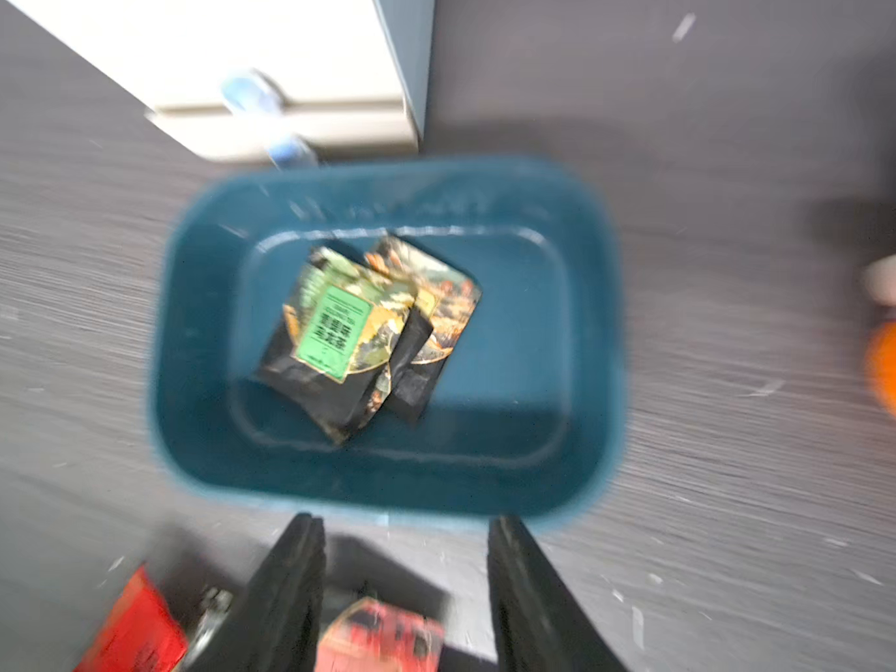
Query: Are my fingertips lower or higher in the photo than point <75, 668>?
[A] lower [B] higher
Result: [B] higher
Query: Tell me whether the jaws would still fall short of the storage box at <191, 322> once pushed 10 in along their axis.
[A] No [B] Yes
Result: [A] No
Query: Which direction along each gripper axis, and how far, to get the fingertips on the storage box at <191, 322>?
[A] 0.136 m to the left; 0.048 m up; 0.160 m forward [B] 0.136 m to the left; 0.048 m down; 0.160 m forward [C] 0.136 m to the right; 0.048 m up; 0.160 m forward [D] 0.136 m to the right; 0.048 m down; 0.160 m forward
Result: [B] 0.136 m to the left; 0.048 m down; 0.160 m forward
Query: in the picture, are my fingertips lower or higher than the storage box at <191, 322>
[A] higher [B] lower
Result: [B] lower
